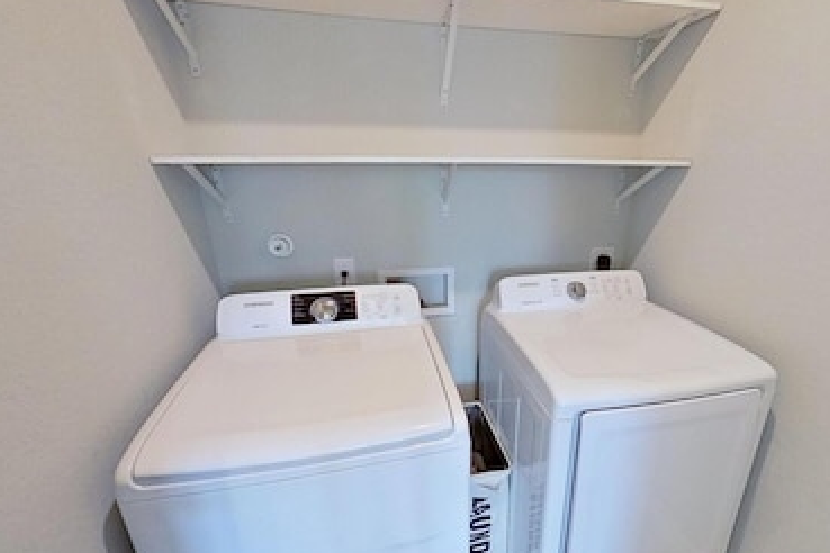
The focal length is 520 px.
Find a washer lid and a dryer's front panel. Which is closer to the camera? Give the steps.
Washer lid: at (295, 403), depth ≈ 102.3 cm
Dryer's front panel: at (655, 502), depth ≈ 119.3 cm
Depths: 102.3 < 119.3
Closer to the camera: washer lid
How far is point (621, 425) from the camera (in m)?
1.091
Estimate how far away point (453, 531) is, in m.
1.018
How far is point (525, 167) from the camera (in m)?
1.637
